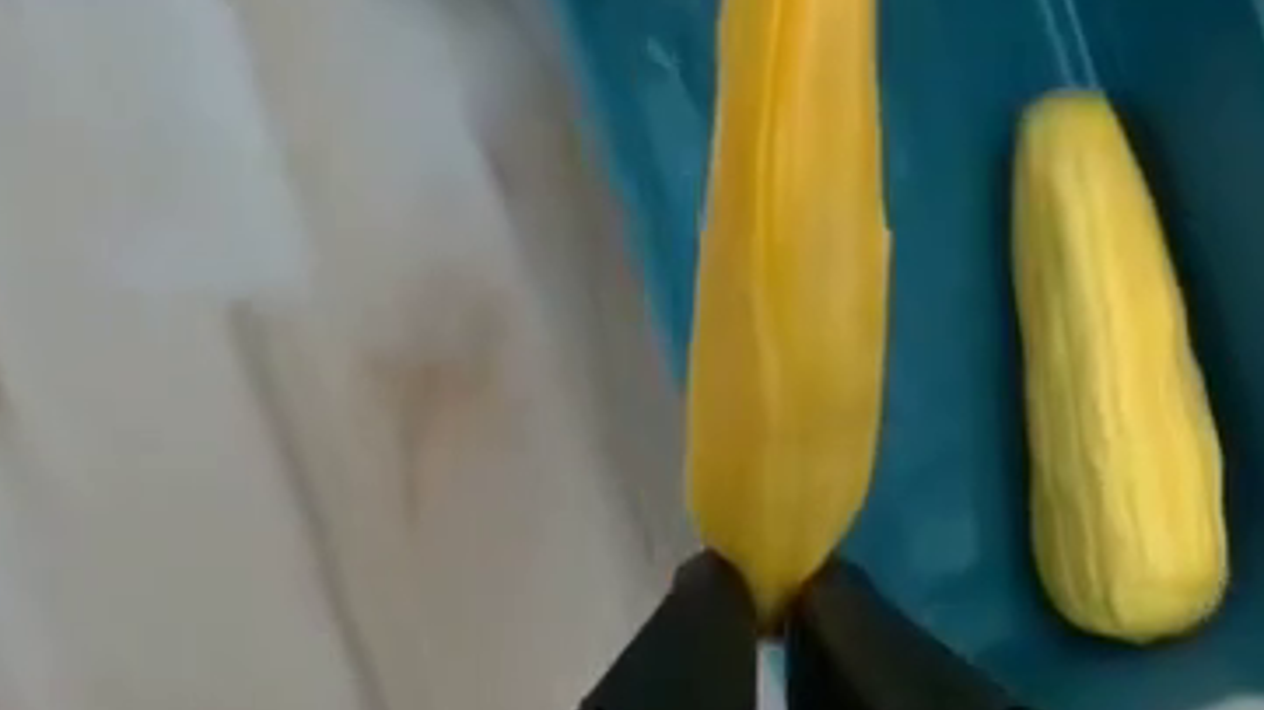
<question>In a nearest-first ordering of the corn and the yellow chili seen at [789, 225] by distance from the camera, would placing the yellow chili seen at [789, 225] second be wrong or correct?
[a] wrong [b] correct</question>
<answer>[a] wrong</answer>
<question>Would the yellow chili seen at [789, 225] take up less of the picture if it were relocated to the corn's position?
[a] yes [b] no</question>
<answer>[a] yes</answer>
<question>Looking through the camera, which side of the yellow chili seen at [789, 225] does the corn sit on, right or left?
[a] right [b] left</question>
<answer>[a] right</answer>
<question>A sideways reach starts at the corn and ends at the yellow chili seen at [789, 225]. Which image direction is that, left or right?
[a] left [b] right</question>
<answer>[a] left</answer>
